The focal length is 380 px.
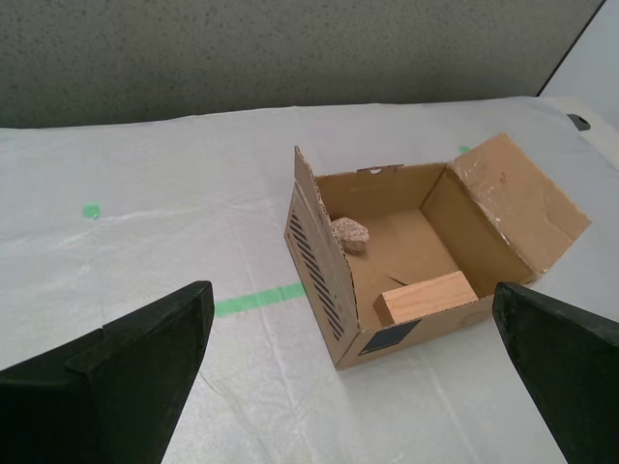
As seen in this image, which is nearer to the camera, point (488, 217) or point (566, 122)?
point (488, 217)

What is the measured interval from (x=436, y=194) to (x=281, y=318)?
292 mm

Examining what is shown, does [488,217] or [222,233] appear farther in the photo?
[222,233]

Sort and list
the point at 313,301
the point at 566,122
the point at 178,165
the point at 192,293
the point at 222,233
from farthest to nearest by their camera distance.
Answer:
the point at 566,122, the point at 178,165, the point at 222,233, the point at 313,301, the point at 192,293

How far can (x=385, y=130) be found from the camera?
72.8 cm

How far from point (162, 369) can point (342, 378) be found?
38.0 cm

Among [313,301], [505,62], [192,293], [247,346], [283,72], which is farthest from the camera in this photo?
[505,62]

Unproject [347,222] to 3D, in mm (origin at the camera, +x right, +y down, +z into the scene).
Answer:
(40, -18, 510)

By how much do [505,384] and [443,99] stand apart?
76.6cm

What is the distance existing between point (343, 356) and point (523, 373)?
1.060ft

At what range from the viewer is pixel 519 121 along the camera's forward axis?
0.851m

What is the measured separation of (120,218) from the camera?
49.4cm

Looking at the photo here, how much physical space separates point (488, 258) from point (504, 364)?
135 mm

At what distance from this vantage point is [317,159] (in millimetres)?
638

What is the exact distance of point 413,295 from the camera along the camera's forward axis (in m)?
0.464

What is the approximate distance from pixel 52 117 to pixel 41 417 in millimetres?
787

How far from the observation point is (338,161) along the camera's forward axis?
2.122 ft

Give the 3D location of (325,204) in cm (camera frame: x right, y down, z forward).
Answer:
(1.0, -4.2, 50.6)

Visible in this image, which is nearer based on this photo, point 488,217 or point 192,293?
point 192,293

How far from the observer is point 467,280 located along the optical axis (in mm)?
547

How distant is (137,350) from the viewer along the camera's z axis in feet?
0.230

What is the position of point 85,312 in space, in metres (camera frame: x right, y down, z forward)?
(-0.252, 0.083, 0.412)

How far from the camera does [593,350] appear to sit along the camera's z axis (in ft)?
0.237
